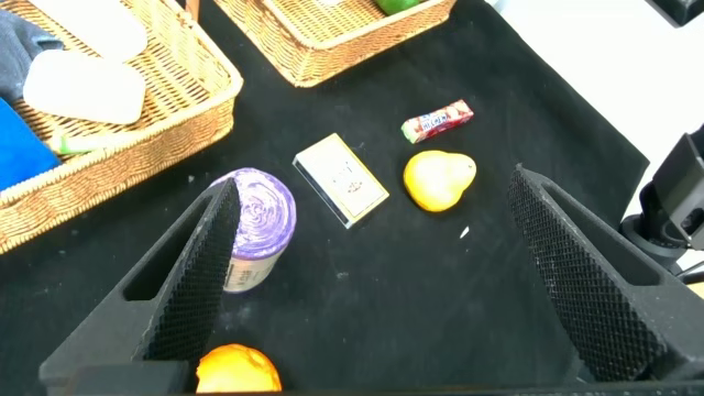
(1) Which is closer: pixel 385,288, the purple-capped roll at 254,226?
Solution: purple-capped roll at 254,226
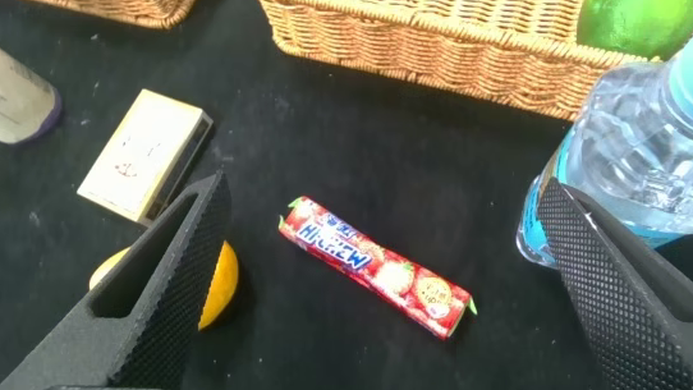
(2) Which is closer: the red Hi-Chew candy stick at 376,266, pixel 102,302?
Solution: pixel 102,302
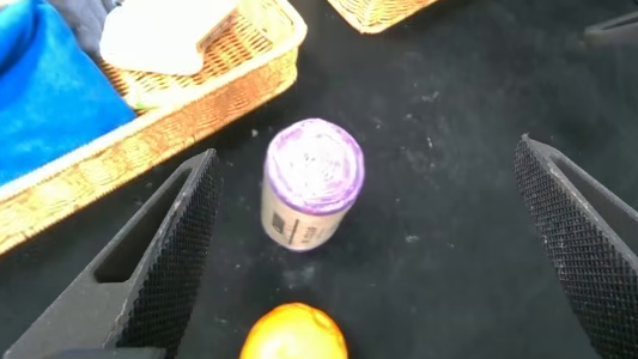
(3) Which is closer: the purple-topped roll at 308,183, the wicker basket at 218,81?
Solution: purple-topped roll
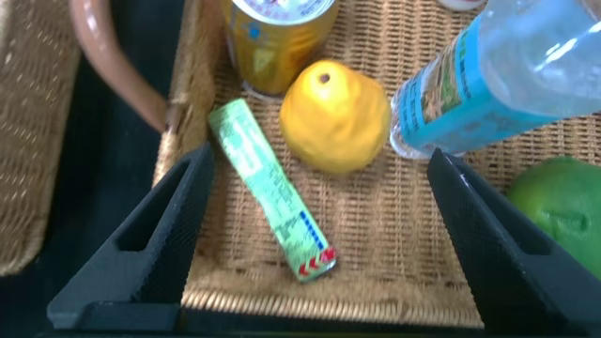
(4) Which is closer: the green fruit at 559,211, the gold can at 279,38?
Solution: gold can
